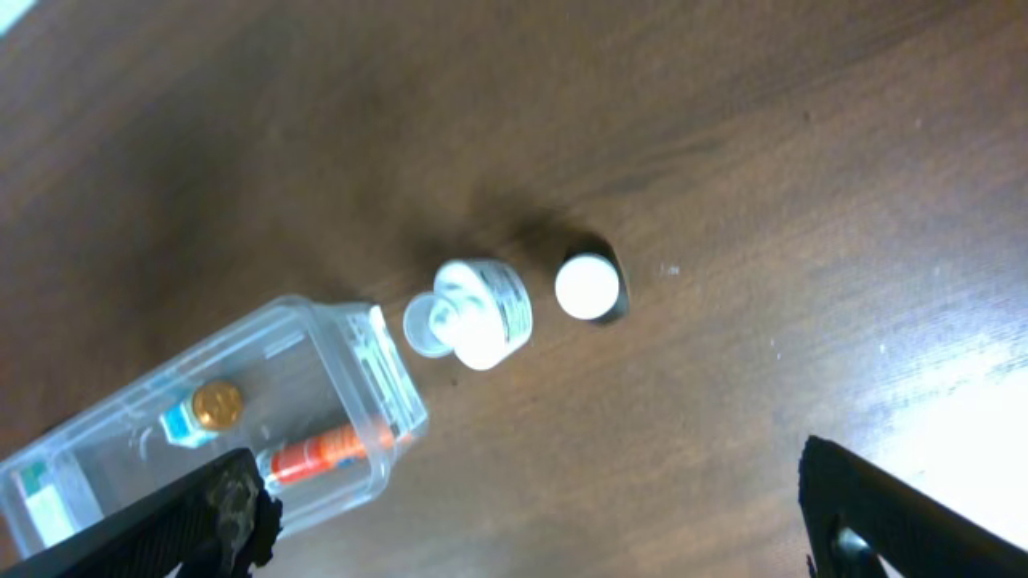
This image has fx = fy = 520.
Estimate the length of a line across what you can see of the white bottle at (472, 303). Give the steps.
Actual size ≈ 5.8 cm
Edges: (458, 358), (484, 260)
Size in pixels = √((484 − 458)² + (358 − 260)²) = 101 px
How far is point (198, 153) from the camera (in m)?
0.441
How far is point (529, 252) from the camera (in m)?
0.372
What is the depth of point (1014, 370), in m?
0.301
